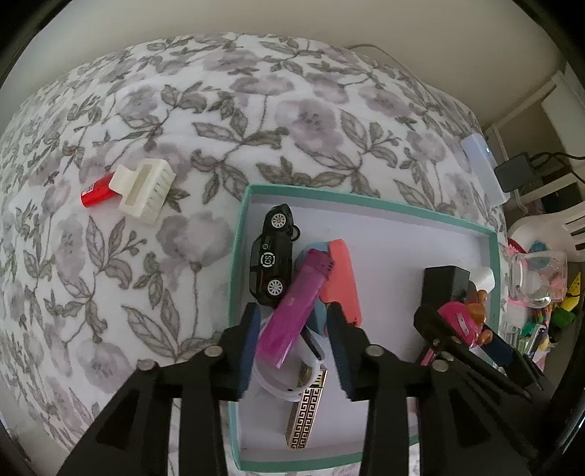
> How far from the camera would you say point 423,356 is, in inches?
6.9in
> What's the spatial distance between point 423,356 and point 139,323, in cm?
26.3cm
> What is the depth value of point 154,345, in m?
0.151m
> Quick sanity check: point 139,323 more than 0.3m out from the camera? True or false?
False
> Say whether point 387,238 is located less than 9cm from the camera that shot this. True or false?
False
